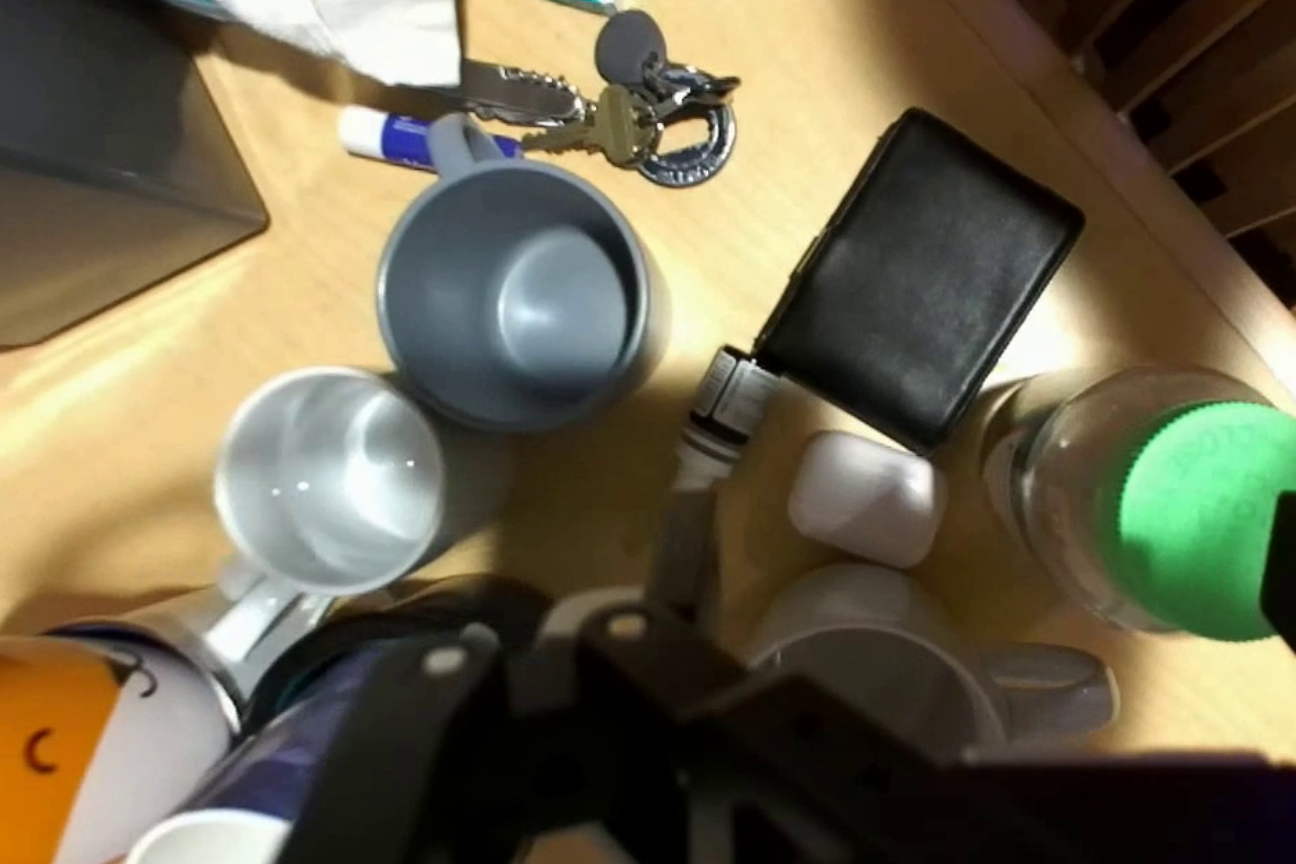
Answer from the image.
Q: What's the depth of the black wallet at x=930, y=263 in this frame? Answer in millimetres. Just the number.
A: 381
Q: Test: the black wallet at x=930, y=263 width greater than 40 mm?
A: yes
Q: From the round green lid at x=1230, y=454, how far is the black wallet at x=930, y=263? Answer in millimetres. Just the number.
A: 199
Q: What's the z-distance of the round green lid at x=1230, y=454 from the camera? Answer in millimetres. Just the number.
A: 196
